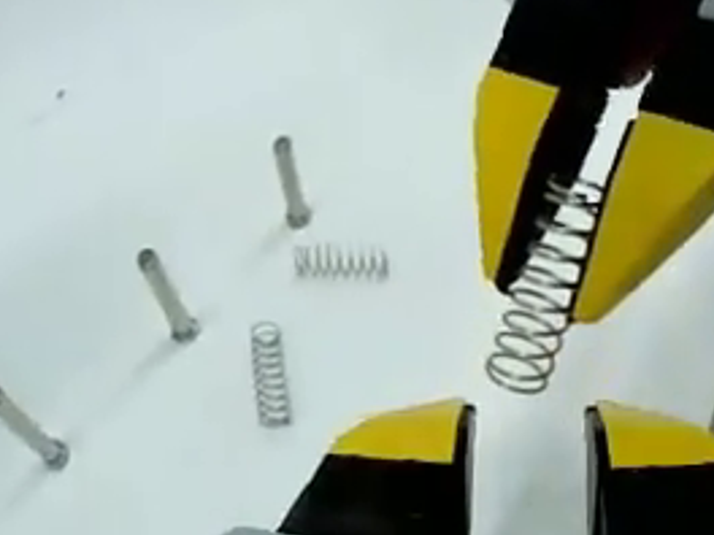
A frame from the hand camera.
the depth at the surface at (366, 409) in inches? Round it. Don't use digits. ten inches
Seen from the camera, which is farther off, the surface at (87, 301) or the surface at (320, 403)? the surface at (87, 301)
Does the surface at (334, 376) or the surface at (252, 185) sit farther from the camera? the surface at (252, 185)
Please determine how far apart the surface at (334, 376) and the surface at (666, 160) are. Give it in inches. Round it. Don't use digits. eight inches
